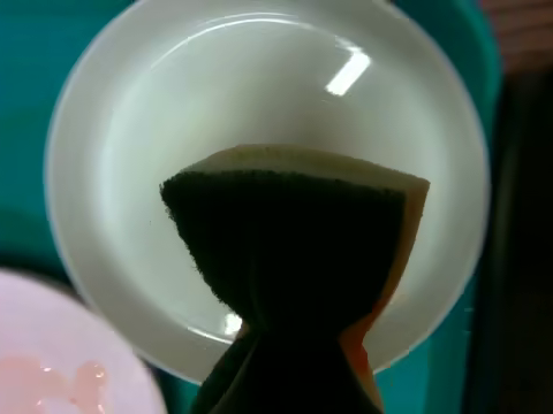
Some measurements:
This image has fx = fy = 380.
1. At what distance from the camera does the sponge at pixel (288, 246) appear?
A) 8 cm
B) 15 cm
A)
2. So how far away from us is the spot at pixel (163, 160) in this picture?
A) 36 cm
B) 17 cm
B)
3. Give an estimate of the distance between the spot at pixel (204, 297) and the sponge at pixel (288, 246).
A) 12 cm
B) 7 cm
A)
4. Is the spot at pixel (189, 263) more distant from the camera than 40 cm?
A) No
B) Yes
A)
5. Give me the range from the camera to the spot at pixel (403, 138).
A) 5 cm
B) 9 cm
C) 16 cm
C)
